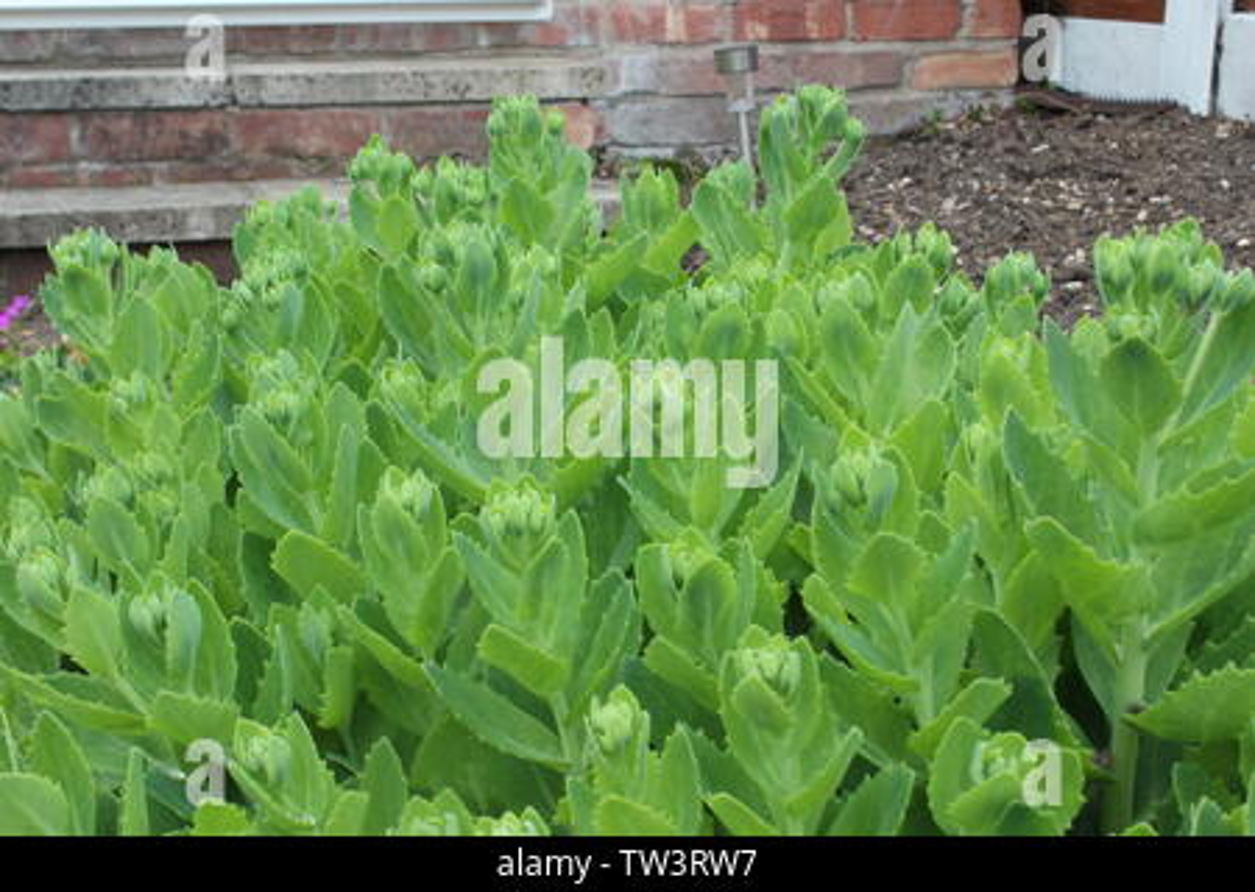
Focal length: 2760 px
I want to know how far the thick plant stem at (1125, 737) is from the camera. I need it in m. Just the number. 1.30
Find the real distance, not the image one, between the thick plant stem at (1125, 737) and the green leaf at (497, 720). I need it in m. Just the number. 0.30
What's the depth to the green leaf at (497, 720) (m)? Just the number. 1.26
